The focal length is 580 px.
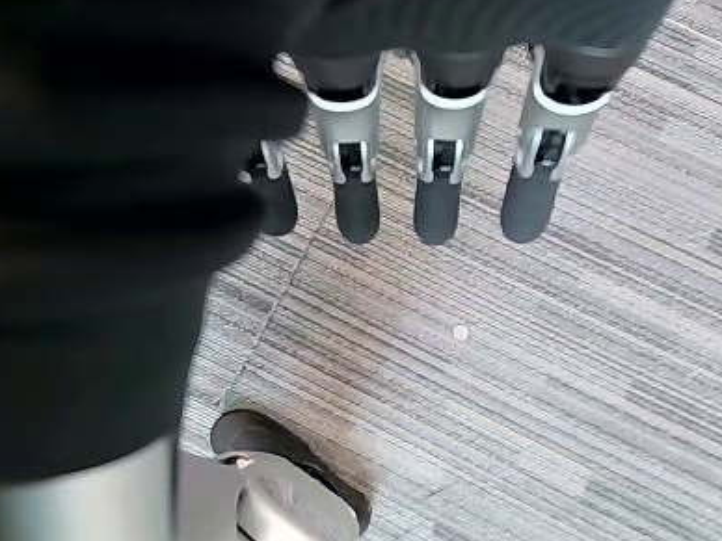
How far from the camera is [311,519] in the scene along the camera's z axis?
0.31 metres

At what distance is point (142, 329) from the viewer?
0.08 m

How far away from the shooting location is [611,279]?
1.887ft

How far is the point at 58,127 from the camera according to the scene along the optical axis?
66 mm

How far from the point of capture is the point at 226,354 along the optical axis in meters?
0.57

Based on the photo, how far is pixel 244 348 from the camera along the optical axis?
57.1 cm

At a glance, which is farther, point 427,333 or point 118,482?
point 427,333

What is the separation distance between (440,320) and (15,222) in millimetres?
524

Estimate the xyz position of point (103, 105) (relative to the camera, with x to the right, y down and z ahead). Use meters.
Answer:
(-0.028, -0.018, 0.066)

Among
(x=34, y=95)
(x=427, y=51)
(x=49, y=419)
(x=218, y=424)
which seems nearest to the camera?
(x=34, y=95)

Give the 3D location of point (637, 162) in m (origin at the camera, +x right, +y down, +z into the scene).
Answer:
(0.273, -0.105, 0.592)

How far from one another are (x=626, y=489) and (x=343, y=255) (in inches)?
13.99

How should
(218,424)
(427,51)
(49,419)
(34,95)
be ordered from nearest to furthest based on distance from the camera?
(34,95), (49,419), (427,51), (218,424)

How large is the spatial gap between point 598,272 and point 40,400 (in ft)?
1.86

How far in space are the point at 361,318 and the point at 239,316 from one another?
0.397 ft

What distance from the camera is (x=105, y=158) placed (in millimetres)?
68

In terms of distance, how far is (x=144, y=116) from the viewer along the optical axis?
69 millimetres

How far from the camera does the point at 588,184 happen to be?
591 millimetres

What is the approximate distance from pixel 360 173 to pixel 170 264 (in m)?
0.13

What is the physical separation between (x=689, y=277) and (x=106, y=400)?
1.968 ft

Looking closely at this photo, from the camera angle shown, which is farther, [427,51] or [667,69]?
[667,69]

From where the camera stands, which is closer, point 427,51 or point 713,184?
point 427,51

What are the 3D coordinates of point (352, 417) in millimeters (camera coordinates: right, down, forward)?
(-8, 144, 562)
